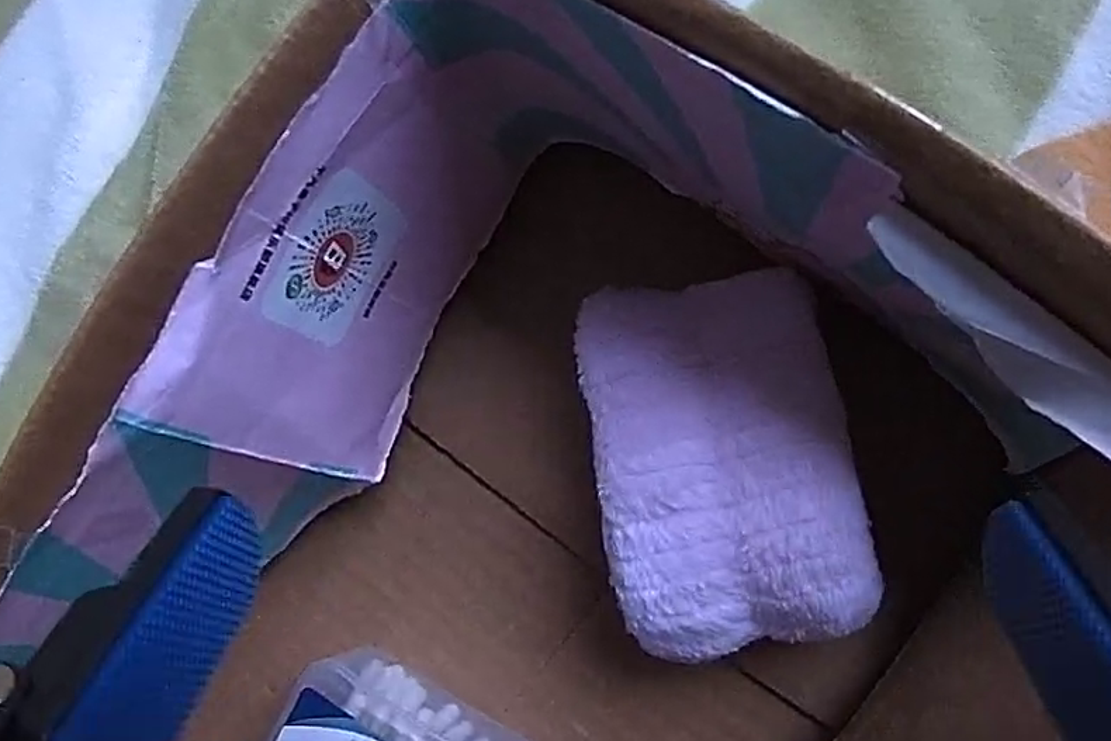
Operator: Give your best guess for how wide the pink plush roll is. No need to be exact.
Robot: 5 cm.
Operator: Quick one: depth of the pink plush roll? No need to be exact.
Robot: 16 cm.
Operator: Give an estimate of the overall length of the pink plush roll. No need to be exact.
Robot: 7 cm.
